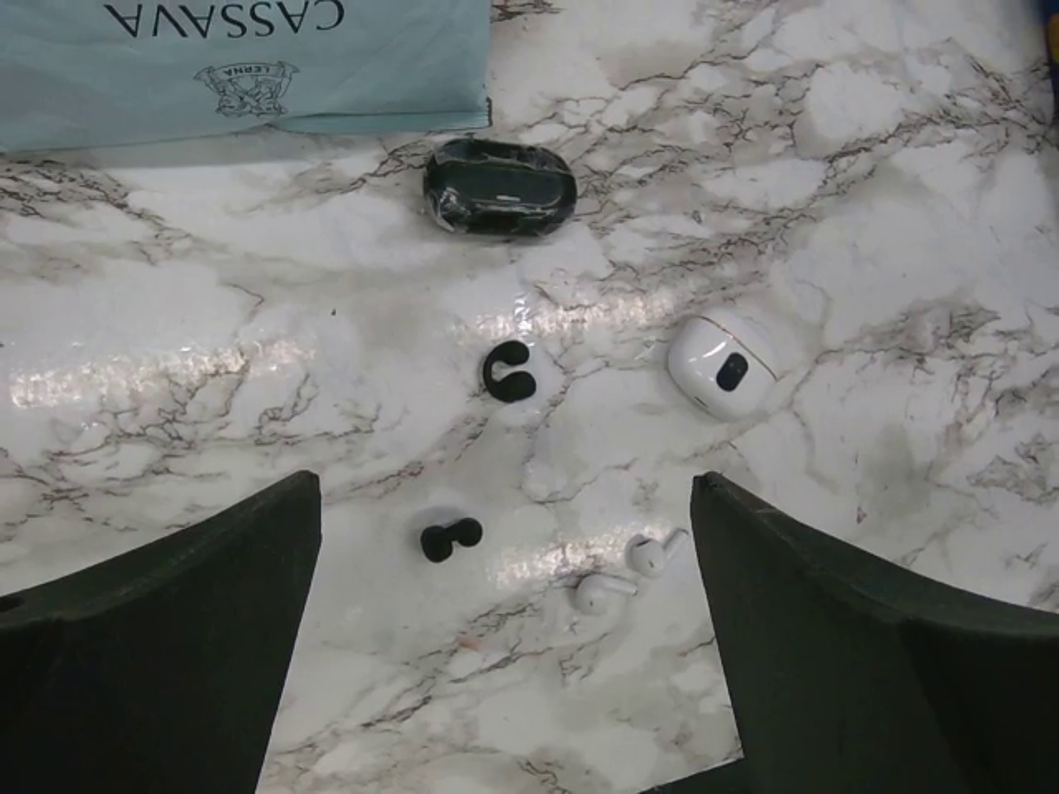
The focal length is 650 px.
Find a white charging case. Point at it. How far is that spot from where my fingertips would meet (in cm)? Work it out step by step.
Where the fingertips would meet: at (506, 486), depth ≈ 14.9 cm
White charging case: at (722, 359), depth ≈ 29.9 cm
Forward = object depth - fingertip depth = 29.9 - 14.9 = 15.0 cm
Right of the fingertips ≈ 9.3 cm
Down from the fingertips ≈ -4.0 cm
Total distance = √(forward² + right² + down²) = √(15.0² + 9.3² + (-4.0)²) = 18.1 cm
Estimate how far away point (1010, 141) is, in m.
0.39
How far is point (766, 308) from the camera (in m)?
0.34
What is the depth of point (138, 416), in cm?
25.0
